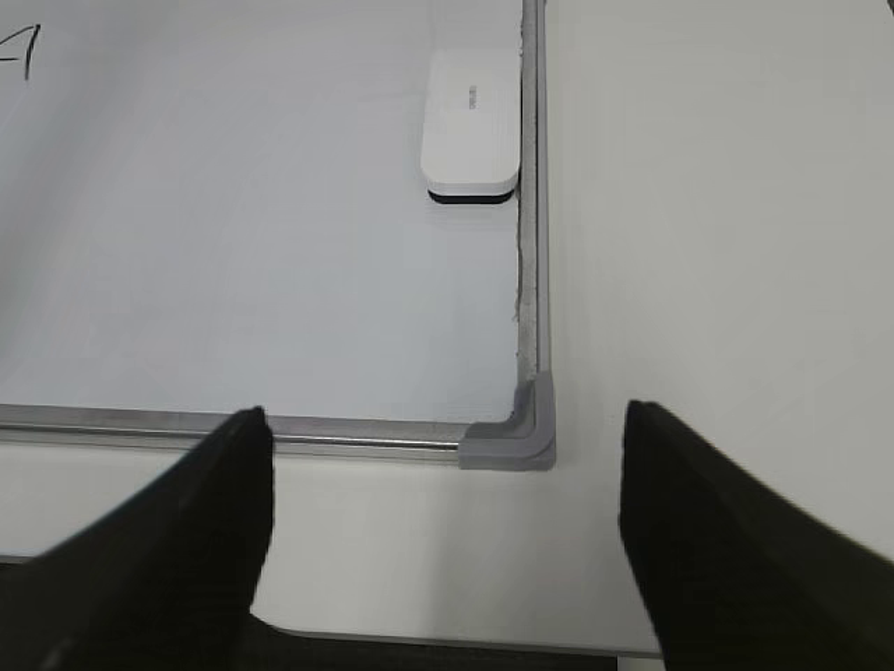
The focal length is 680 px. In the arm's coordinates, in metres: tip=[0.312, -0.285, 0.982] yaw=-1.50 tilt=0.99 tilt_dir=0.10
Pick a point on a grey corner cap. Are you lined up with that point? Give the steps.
Grey corner cap: pixel (520, 443)
Where the gripper would land if lowered straight down: (455, 620)
Gap right in the image ≈ 0.031 m
Gap up in the image ≈ 0.071 m
Image right, in the arm's axes = (cos(yaw), sin(yaw)) = (cos(-1.50), sin(-1.50)) = (0.071, -0.997)
Image up, in the arm's axes = (-sin(yaw), cos(yaw)) = (0.997, 0.071)
Move = gap right × image right + gap up × image up = 0.031 × (0.071, -0.997) + 0.071 × (0.997, 0.071) = (0.073, -0.026) m
New position = tip + move = (0.312, -0.285) + (0.073, -0.026) = (0.385, -0.311) m
Distance to move = √(0.073² + (-0.026)²) = 0.077 m
Lined up (within 0.02 m)? 0.077 ≥ 0.02, so no
